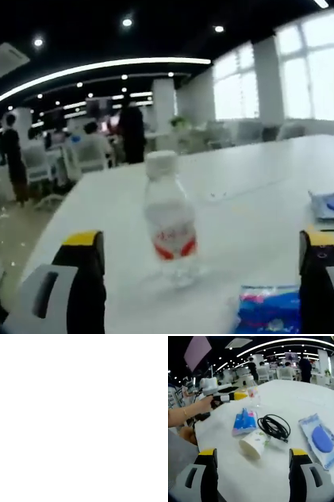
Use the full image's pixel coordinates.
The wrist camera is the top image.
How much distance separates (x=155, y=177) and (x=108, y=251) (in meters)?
0.210

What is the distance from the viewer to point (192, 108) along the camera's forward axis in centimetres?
569.2

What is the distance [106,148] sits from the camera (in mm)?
2163

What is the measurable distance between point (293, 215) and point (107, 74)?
5.375m

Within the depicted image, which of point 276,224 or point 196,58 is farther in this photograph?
point 196,58

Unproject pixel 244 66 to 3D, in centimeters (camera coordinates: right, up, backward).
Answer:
(158.0, 221.9, -291.5)

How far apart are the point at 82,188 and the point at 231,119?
3.898 metres

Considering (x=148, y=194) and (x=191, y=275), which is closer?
(x=148, y=194)

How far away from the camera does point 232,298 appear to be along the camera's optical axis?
144 millimetres

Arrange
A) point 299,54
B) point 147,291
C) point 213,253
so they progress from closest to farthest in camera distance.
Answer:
point 147,291 < point 213,253 < point 299,54

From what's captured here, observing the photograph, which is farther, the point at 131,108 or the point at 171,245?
the point at 131,108

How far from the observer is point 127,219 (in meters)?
0.379

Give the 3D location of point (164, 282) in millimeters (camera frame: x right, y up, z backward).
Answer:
(-12, -160, -194)

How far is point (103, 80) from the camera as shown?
4487mm

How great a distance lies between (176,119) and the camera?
3.399m

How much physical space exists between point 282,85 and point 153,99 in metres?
4.068

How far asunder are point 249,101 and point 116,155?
111.40 inches

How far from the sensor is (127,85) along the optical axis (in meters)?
5.540

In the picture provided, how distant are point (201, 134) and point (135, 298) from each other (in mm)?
3150

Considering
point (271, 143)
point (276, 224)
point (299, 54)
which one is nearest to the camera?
point (276, 224)

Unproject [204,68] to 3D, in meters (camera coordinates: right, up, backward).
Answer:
(1.030, 3.037, -4.475)

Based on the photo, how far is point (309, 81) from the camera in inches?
62.74

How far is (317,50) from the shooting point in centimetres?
121.1
